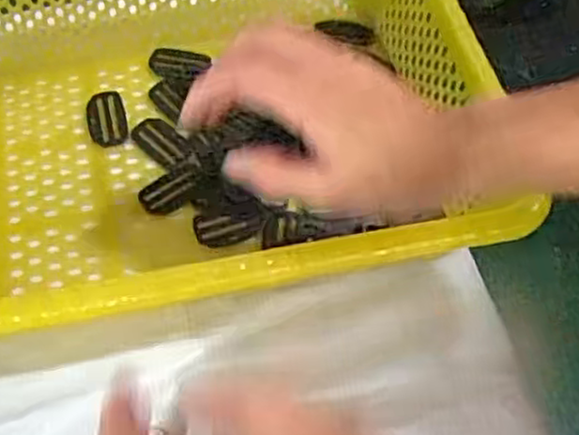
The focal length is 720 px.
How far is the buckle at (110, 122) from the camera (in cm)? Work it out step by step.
Edge pixels: (107, 91), (107, 147)
Physical span ~ 4.0 cm
Span in pixels = 147 - 91 = 56 px
Depth = focal length * physical span / span in pixels = 720 * 4.0 / 56 = 51.4 cm
